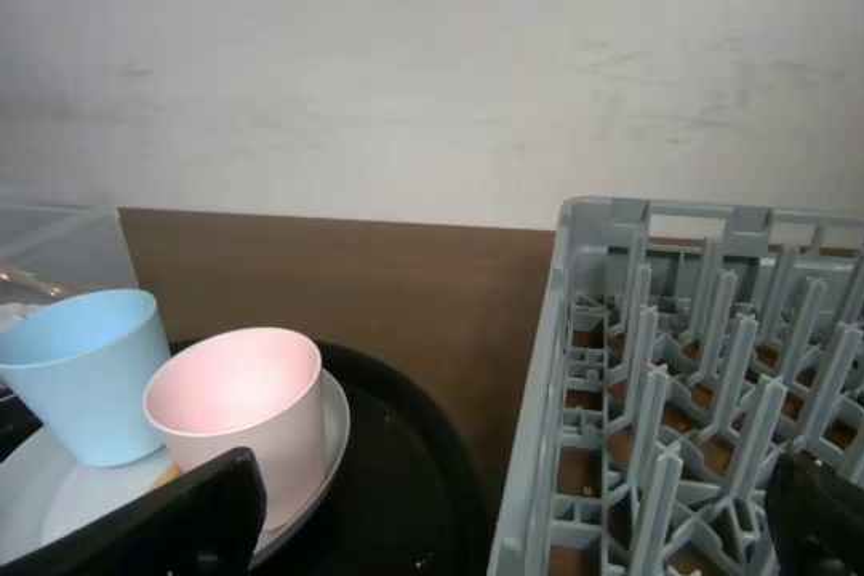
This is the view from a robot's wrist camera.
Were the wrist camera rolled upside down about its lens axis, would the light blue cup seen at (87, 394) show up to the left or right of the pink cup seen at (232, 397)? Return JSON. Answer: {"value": "right"}
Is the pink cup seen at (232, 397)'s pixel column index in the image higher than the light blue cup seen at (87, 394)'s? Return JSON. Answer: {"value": "yes"}
